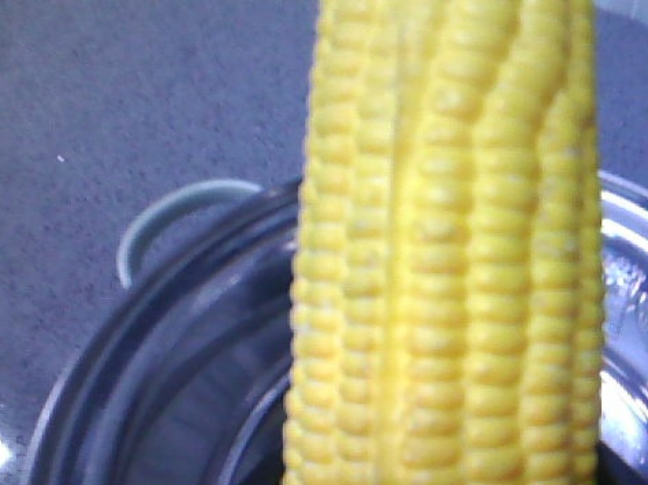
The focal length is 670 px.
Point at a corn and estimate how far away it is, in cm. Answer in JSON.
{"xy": [442, 402], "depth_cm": 7.9}
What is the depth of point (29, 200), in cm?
45.8
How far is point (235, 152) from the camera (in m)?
0.47
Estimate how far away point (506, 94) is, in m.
0.08
